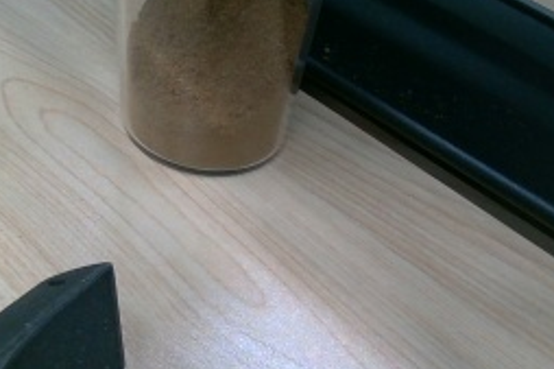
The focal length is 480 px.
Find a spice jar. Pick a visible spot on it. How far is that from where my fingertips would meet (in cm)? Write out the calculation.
Where the fingertips would meet: at (340, 283), depth ≈ 11.2 cm
Spice jar: at (212, 73), depth ≈ 10.7 cm
Ahead = object depth - fingertip depth = 10.7 - 11.2 = -0.5 cm
Right of the fingertips ≈ -2.9 cm
Down from the fingertips ≈ -4.8 cm
Distance = sqrt(ahead^2 + right^2 + down^2) = sqrt((-0.5)^2 + (-2.9)^2 + (-4.8)^2) = 5.6 cm
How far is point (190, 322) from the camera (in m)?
0.098
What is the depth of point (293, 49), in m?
0.112
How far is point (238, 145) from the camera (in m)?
0.122
